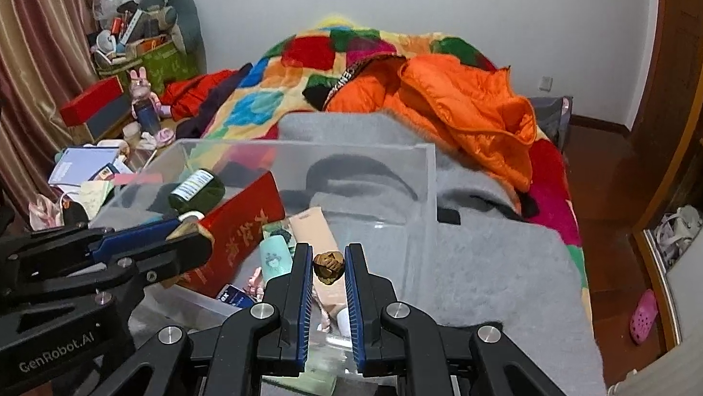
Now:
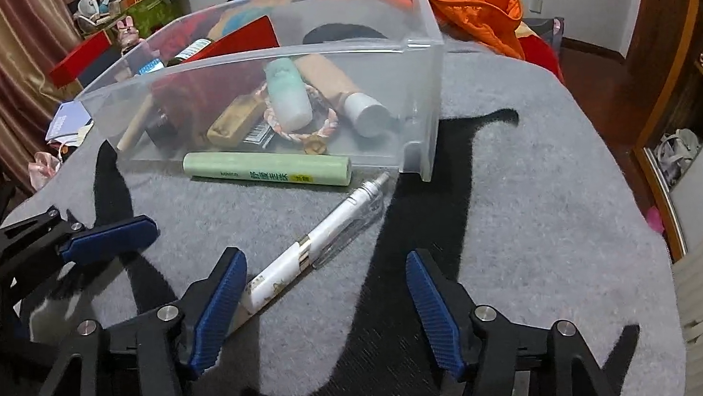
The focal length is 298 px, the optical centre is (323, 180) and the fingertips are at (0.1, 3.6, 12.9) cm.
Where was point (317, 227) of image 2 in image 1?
out of view
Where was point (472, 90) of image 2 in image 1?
[466, 289]
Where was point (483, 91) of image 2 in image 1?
[476, 290]
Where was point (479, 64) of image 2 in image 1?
[480, 243]
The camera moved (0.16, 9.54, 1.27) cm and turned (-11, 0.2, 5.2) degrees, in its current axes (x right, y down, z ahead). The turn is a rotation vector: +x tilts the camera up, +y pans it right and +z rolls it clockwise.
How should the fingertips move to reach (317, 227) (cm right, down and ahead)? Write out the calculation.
Match in image 1: out of view, so can't triangulate
Depth by eye ≈ 12.9 cm
Right of the camera = (x - centre x) * depth / focal length = (317 - 323) * 12.9 / 298 = -0.3 cm
Down from the camera = (y - centre y) * depth / focal length = (227 - 180) * 12.9 / 298 = 2.0 cm
From the fingertips = (right, down, depth) - fingertips = (-0.3, 2.0, 12.9) - (0.1, 3.6, 12.9) = (-0.4, -1.6, 0.0) cm
Between the fingers? maybe
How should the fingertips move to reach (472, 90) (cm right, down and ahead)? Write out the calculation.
Match in image 1: (466, 289)
Lens distortion: too large to triangulate
Depth by eye ≈ 18.6 cm
Right of the camera ≈ 10.6 cm
Down from the camera ≈ -6.3 cm
From the fingertips = (right, down, depth) - fingertips = (10.6, -6.3, 18.6) - (0.1, 3.6, 12.9) = (10.5, -9.9, 5.7) cm
Between the fingers? no
